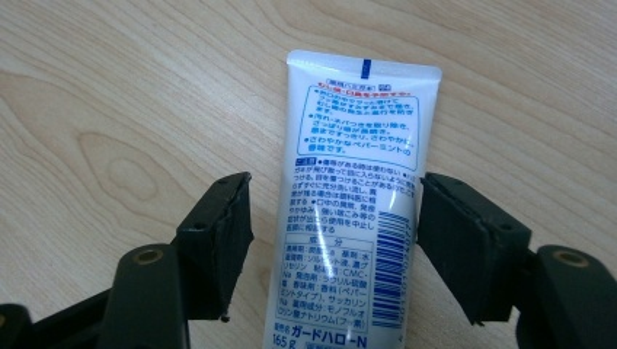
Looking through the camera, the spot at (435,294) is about 114 millimeters away.
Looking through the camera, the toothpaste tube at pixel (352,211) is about 96 millimeters away.
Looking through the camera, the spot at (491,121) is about 127 millimeters away.
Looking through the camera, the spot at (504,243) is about 64 millimeters away.
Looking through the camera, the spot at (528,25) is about 136 millimeters away.
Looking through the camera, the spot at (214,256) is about 68 millimeters away.
